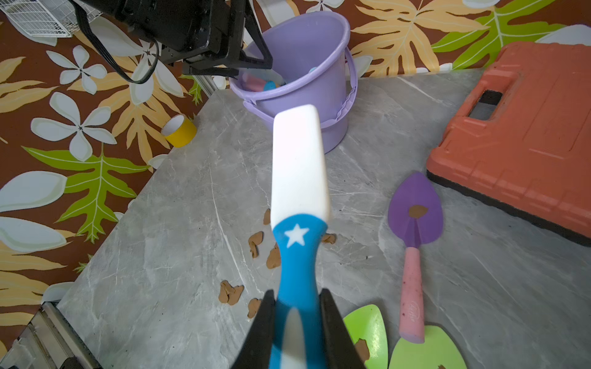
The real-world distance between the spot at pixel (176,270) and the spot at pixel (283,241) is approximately 0.411 meters.
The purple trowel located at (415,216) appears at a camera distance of 0.310 meters.
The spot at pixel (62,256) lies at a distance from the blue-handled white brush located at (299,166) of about 0.713 meters.
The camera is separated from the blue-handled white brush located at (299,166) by 0.126 meters.
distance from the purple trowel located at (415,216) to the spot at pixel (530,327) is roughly 0.149 meters
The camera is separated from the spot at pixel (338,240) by 0.334 meters.
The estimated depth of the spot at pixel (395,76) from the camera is 0.482 meters.
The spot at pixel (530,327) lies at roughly 0.220 meters from the camera.
